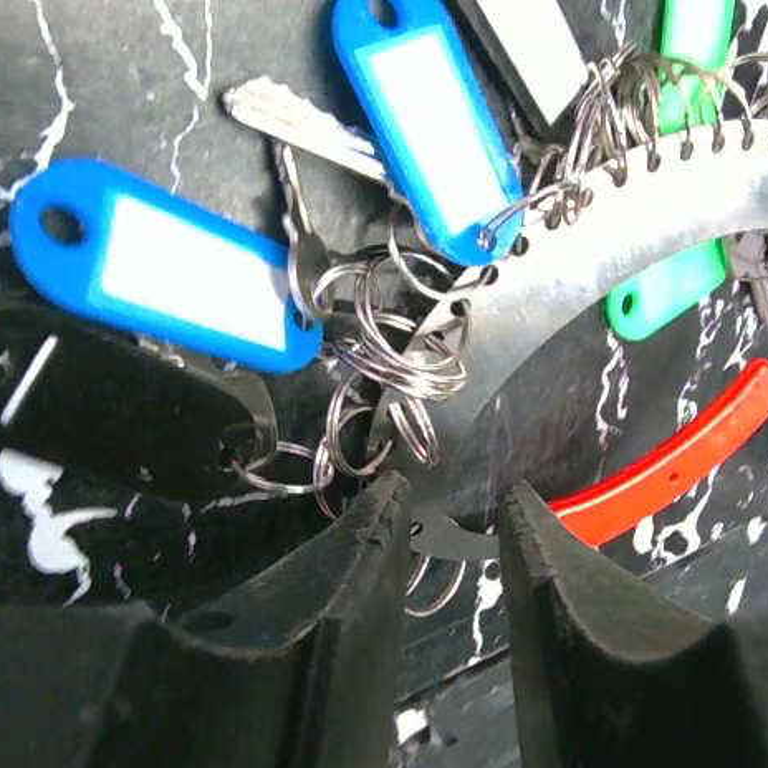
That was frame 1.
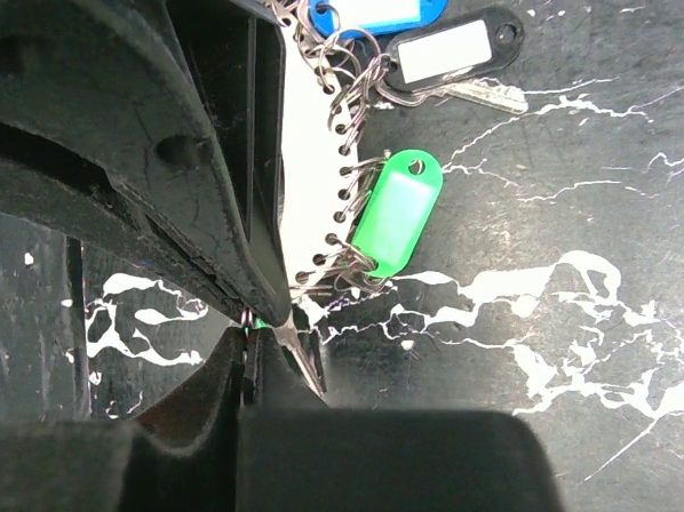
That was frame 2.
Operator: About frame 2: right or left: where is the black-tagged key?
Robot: Right.
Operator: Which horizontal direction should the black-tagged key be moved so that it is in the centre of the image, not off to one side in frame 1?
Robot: Right.
